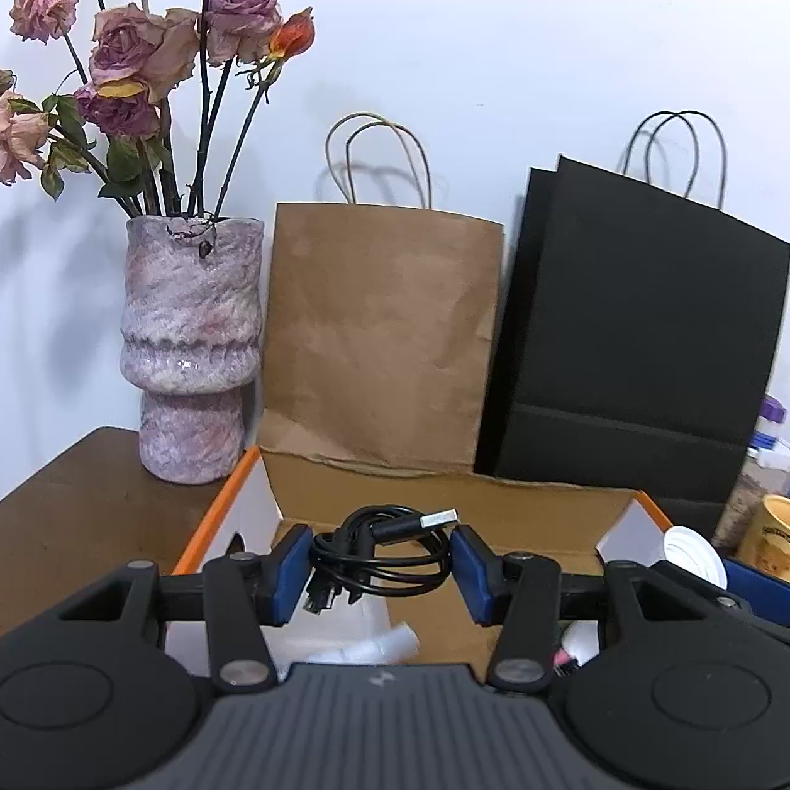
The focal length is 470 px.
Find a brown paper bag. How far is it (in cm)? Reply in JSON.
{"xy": [380, 313], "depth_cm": 39.2}
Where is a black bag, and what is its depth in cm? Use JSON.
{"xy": [632, 361], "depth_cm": 34.1}
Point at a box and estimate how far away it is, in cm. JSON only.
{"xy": [272, 492], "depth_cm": 36.3}
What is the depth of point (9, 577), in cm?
24.8
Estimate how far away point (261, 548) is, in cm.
32.2
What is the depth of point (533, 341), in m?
0.343
